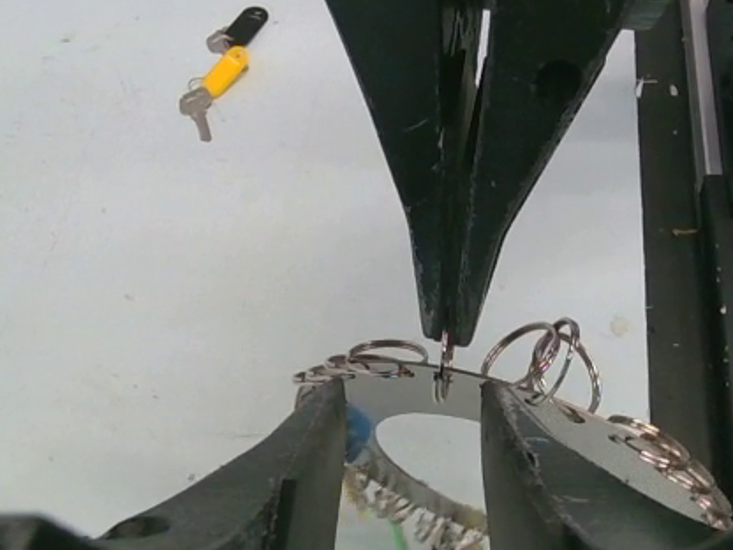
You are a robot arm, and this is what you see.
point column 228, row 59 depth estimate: 54.9 centimeters
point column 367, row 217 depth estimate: 46.1 centimeters
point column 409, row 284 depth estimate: 42.9 centimeters
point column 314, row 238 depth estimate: 45.9 centimeters
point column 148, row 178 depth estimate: 51.1 centimeters
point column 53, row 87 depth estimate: 58.2 centimeters
